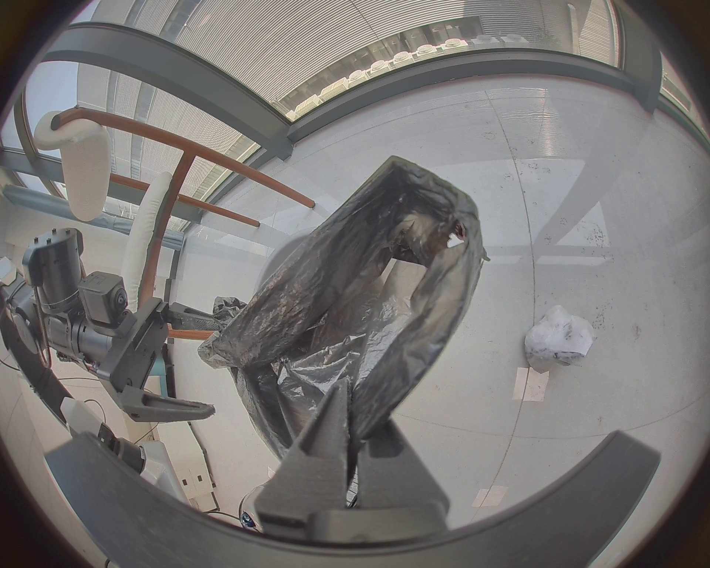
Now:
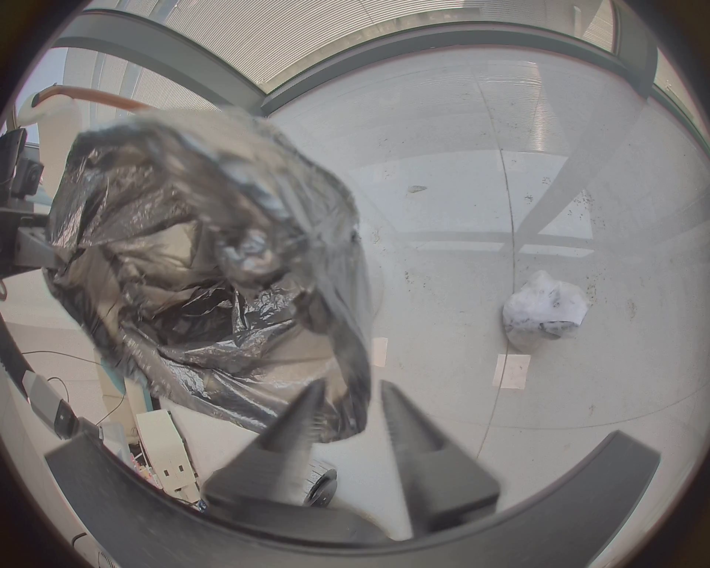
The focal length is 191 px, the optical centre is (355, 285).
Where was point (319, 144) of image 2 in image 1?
[351, 178]
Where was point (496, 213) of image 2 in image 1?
[519, 253]
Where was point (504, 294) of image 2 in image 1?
[525, 325]
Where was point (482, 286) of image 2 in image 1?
[507, 318]
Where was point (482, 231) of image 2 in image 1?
[507, 270]
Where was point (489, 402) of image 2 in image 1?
[512, 416]
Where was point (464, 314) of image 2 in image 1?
[492, 342]
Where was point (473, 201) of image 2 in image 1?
[499, 242]
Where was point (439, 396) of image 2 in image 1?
[470, 412]
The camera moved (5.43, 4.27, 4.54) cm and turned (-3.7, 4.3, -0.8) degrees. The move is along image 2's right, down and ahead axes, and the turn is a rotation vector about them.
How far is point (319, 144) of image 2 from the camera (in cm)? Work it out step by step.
Same point in image 1: (351, 178)
Lens distortion: too large to triangulate
Depth by eye ≈ 45.3 cm
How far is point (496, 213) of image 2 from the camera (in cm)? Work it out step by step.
Same point in image 1: (519, 253)
Lens distortion: too large to triangulate
Depth by eye ≈ 25.6 cm
